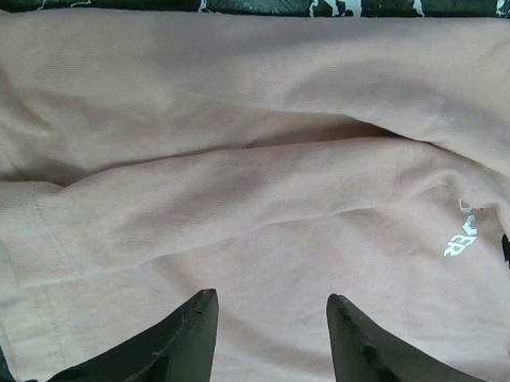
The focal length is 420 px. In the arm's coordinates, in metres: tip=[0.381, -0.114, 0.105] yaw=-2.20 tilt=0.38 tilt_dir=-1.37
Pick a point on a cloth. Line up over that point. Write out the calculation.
Cloth: pixel (135, 160)
Spot straight below the gripper: (238, 210)
Error right in the picture ≈ -0.045 m
Error up in the picture ≈ 0.026 m
Picture right, in the arm's axes = (cos(yaw), sin(yaw)) = (cos(-2.20), sin(-2.20)) = (-0.589, -0.808)
Picture up, in the arm's axes = (-sin(yaw), cos(yaw)) = (0.808, -0.589)
Move = error right × picture right + error up × picture up = -0.045 × (-0.589, -0.808) + 0.026 × (0.808, -0.589) = (0.048, 0.021) m
Target = tip + move = (0.381, -0.114) + (0.048, 0.021) = (0.429, -0.093) m
Distance to move = √(0.048² + 0.021²) = 0.052 m
Lined up before the move (within 0.02 m)? 0.052 ≥ 0.02, so no
